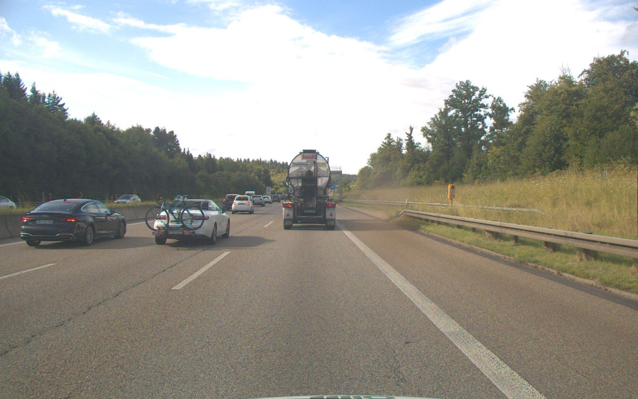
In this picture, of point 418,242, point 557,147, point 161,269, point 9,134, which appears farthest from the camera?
point 557,147

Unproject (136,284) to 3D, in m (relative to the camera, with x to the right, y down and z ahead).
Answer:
(-3.29, 1.46, 9.39)

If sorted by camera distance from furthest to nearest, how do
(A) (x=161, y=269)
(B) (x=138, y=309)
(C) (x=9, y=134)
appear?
(C) (x=9, y=134), (A) (x=161, y=269), (B) (x=138, y=309)

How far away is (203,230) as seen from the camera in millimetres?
15560

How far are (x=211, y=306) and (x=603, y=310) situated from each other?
5.40 meters

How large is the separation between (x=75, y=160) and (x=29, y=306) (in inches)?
2801

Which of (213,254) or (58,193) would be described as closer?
(213,254)

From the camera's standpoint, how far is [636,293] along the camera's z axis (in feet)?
27.9

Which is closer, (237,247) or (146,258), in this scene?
(146,258)

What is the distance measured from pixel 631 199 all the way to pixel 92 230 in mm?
18067

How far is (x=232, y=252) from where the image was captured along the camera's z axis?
1469 centimetres

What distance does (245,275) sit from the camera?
34.4 ft

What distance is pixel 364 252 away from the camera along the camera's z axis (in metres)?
14.5

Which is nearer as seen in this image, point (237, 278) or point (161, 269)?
point (237, 278)

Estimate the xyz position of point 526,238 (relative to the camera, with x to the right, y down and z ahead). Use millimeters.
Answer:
(5709, 1138, 15157)

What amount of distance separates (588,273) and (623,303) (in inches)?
87.7

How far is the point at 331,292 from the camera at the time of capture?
28.3ft

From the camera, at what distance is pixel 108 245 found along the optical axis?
1636 centimetres

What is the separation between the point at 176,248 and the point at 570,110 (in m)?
67.5

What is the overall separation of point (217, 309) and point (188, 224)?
332 inches

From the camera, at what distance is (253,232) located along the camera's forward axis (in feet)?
73.9

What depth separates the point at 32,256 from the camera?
1366 cm

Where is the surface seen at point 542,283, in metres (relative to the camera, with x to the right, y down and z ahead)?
(3.88, 1.48, 9.55)
